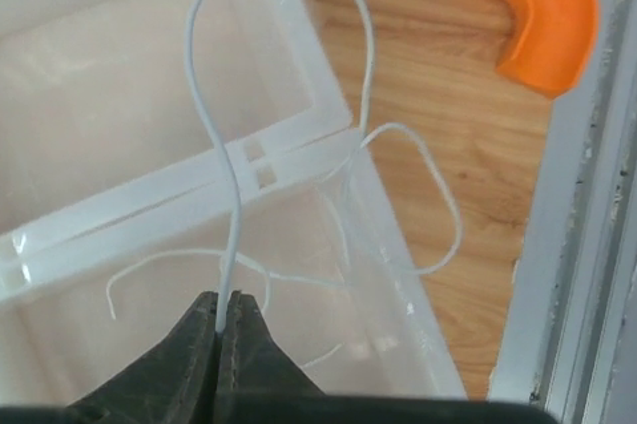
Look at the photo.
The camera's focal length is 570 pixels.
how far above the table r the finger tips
11.8 centimetres.
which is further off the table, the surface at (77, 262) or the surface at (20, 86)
The surface at (77, 262).
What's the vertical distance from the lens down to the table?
26.7 centimetres.
